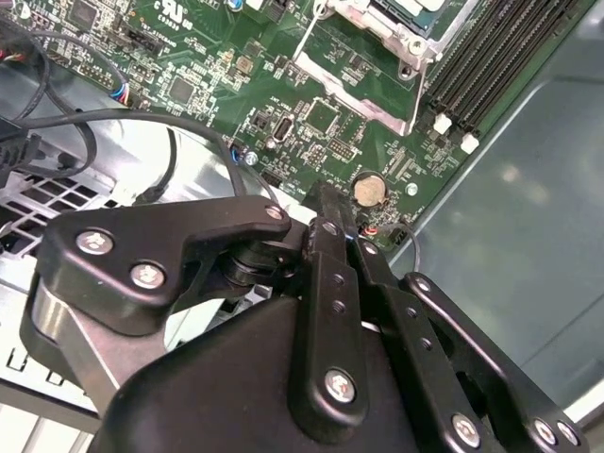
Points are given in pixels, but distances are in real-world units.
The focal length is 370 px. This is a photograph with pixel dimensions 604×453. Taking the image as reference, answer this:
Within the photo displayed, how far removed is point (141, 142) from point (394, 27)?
0.529 feet

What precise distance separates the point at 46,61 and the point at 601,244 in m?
0.263

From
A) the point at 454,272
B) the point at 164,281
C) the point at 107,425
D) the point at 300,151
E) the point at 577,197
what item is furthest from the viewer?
the point at 300,151

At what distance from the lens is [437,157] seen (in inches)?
9.03

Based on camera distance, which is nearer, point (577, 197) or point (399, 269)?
point (577, 197)

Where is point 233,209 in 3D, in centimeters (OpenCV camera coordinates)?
(-1.9, -0.4, 10.4)

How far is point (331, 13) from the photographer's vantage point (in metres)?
0.193

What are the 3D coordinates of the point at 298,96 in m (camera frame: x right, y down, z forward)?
(-0.001, -0.072, 0.211)

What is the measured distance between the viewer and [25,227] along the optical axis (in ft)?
0.590

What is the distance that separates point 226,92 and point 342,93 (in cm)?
7.9

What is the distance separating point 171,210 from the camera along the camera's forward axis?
0.295 feet

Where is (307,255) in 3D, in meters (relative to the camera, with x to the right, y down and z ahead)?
(0.002, 0.009, 0.105)

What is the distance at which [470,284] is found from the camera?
0.175m

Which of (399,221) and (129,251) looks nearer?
(129,251)

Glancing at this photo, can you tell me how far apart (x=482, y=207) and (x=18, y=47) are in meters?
0.256

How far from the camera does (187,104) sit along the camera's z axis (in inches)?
8.32

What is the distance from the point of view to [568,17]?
0.650ft

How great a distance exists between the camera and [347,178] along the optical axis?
9.18 inches

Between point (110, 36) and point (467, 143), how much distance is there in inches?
7.94

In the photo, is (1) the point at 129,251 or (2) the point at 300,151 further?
(2) the point at 300,151

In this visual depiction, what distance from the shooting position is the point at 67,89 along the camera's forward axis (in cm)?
21.6

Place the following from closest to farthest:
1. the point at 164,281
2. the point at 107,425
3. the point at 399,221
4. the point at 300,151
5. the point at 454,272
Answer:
the point at 107,425, the point at 164,281, the point at 454,272, the point at 300,151, the point at 399,221

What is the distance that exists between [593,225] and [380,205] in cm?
11.7
